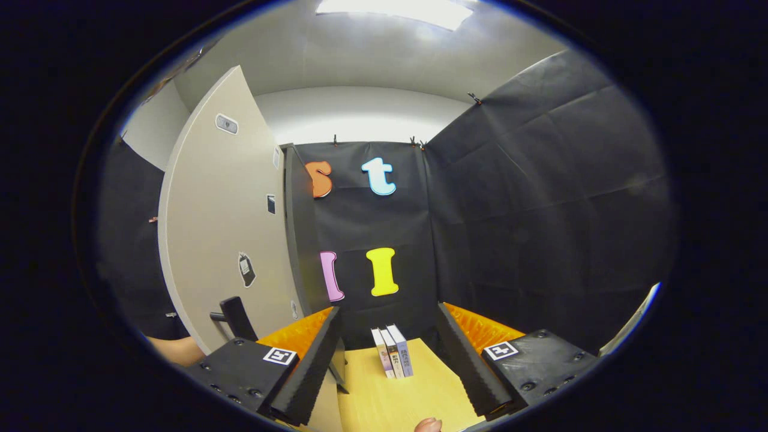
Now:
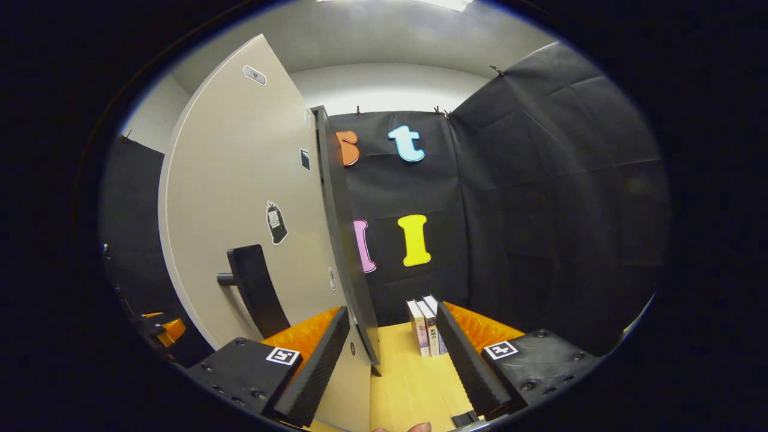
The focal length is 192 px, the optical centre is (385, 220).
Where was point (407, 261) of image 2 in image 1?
[374, 291]
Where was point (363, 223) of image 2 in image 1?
[332, 254]
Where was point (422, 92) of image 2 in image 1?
[401, 119]
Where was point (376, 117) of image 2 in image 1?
[352, 147]
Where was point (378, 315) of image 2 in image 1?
[345, 340]
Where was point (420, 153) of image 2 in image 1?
[391, 187]
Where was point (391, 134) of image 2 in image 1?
[364, 166]
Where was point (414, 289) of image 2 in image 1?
[378, 318]
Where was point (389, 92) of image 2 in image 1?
[368, 122]
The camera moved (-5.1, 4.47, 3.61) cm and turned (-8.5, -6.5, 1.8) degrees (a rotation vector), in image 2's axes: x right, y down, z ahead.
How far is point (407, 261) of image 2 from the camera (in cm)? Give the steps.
Same point in image 1: (374, 291)
Lens distortion: too large to triangulate
Depth ≈ 107.7 cm
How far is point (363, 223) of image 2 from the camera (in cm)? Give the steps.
Same point in image 1: (332, 254)
Lens distortion: small
Without the rotation = (332, 254) rotated by (8.5, 6.5, -1.8) degrees = (356, 226)
Parallax in x = 356 - 363 = -7 px, too small to triangulate
Depth ≈ 104.1 cm
